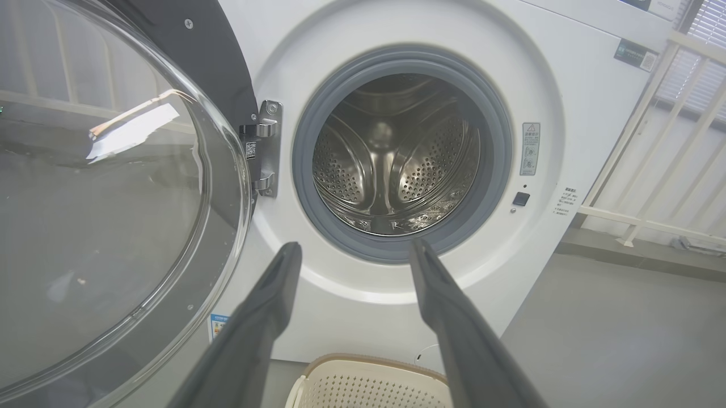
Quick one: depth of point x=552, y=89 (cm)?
Approx. 35.9 cm
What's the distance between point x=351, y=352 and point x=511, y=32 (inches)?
Approx. 23.1 in
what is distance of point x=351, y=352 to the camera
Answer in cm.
Approx. 55.4 cm
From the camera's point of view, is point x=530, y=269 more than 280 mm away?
Yes
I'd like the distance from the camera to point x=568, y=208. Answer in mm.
Approx. 435 mm
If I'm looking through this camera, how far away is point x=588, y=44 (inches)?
Approx. 12.9 in
